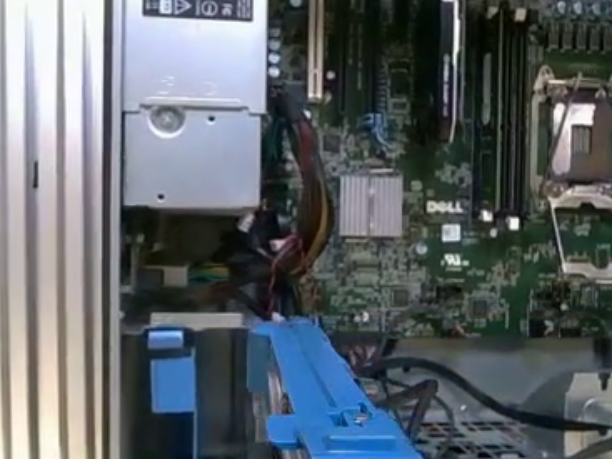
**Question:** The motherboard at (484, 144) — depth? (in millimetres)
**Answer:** Roughly 478 millimetres.

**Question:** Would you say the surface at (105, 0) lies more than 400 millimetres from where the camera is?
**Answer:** No.

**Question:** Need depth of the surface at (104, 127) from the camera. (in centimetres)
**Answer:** It's roughly 29.9 centimetres from the lens.

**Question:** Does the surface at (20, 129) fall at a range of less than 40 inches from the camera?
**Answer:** Yes.

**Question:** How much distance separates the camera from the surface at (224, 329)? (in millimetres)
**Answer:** 317 millimetres, roughly.

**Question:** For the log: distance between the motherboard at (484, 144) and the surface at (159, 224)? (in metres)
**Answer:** It comes to 0.247 metres.

